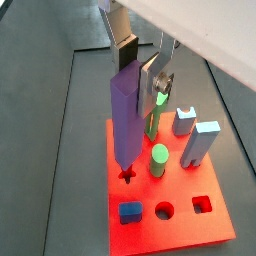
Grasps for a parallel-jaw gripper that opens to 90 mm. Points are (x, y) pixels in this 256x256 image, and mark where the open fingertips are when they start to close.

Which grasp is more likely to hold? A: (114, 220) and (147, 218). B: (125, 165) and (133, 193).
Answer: A

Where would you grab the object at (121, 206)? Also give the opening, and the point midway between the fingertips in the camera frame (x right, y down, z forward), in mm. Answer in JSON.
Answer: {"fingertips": [[129, 200], [131, 229]], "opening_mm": 38, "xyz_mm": [10, 115, 281]}

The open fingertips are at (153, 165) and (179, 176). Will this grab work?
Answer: No

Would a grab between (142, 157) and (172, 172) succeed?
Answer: Yes

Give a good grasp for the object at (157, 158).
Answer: [[145, 157], [170, 169]]

